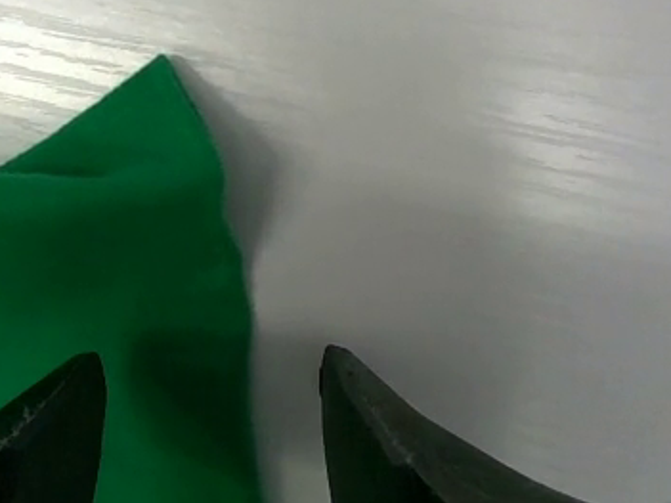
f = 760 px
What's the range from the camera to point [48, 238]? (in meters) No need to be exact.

0.15 meters or so.

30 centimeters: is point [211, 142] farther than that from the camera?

nope

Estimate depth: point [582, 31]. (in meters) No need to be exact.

About 0.14 meters from the camera.

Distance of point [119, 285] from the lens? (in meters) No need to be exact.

0.15 meters.

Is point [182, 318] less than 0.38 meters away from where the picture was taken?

yep

